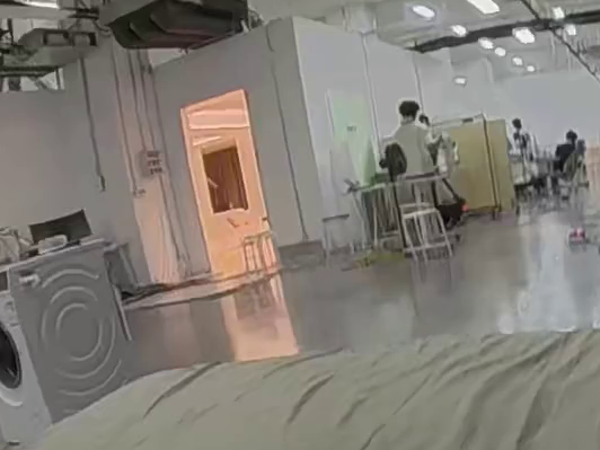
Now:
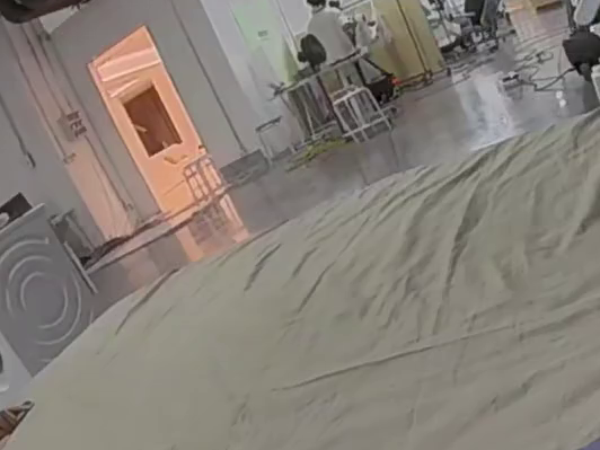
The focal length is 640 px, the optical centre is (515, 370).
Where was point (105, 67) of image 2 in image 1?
[196, 115]
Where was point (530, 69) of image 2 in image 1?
[597, 228]
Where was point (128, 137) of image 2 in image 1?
[198, 189]
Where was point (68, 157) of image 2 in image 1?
[137, 191]
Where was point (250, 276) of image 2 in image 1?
[296, 406]
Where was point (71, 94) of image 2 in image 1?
[157, 132]
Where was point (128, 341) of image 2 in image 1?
[156, 430]
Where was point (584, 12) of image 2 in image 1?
out of view
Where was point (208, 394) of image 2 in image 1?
out of view
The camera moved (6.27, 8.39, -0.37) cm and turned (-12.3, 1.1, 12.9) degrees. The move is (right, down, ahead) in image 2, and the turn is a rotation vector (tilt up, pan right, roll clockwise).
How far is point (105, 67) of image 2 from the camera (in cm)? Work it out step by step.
In image 1: (196, 115)
Lens distortion: too large to triangulate
Depth by eye ≈ 615.2 cm
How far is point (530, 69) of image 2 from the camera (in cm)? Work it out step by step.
In image 1: (597, 228)
Lens distortion: too large to triangulate
Depth by eye ≈ 510.2 cm
